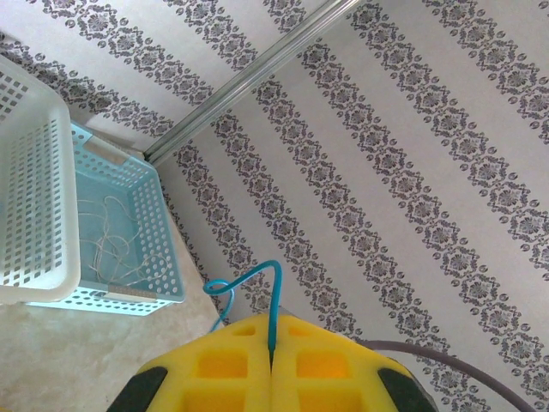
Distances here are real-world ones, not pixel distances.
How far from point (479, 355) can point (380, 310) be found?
0.19m

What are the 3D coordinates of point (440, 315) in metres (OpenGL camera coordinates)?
(0.331, -0.205, -0.645)

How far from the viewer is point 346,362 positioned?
0.07 meters

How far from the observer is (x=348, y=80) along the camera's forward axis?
29.19 inches

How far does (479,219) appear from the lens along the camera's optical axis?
0.63 m

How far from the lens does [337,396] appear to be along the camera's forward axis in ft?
0.19

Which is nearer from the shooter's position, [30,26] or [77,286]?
[77,286]

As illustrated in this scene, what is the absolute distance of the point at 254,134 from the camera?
0.82 meters

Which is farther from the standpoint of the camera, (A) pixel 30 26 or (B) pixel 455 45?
(B) pixel 455 45

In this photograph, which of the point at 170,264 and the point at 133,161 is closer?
the point at 170,264

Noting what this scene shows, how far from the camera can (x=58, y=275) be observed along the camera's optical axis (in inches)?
14.00

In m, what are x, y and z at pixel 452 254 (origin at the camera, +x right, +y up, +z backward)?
(0.353, -0.088, -0.645)

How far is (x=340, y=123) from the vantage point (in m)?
0.74

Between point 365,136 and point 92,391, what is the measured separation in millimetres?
648

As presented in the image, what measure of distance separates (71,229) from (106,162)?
0.846 ft

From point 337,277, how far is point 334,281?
0.040 feet

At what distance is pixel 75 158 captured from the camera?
0.58m
